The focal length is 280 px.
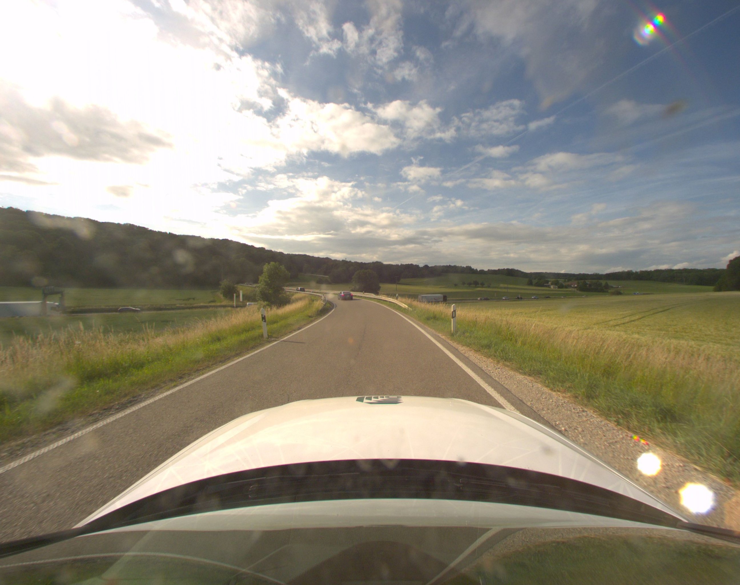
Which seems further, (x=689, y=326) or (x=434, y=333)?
(x=689, y=326)

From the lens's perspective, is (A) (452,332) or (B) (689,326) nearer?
(A) (452,332)

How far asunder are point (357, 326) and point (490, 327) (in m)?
5.48

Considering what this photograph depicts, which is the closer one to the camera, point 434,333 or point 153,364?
point 153,364

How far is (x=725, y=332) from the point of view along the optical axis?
716 inches

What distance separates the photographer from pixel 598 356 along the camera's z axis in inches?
234

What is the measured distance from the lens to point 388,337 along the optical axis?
901cm

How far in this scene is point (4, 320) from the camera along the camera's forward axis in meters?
49.3

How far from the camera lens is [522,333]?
29.2 feet

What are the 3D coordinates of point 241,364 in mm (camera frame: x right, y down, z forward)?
(-2992, 1610, 6186)

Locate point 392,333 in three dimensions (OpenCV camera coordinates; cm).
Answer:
(65, 152, 1002)

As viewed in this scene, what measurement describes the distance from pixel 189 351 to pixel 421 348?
6.13 meters

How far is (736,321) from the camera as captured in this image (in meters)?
26.0

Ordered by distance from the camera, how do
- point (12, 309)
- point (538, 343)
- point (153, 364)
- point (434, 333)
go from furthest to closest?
point (12, 309) > point (434, 333) > point (538, 343) > point (153, 364)

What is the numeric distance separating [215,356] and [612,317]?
4495 cm

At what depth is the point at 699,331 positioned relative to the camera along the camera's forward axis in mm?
19311

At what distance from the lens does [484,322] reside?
1115cm

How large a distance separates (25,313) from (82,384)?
297ft

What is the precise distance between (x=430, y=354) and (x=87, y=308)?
334ft

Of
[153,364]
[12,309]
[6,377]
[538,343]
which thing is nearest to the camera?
[6,377]

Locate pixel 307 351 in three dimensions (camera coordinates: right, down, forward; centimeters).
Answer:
(-179, 158, 730)

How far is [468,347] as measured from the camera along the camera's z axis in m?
7.26

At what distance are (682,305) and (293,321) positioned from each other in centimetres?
7280
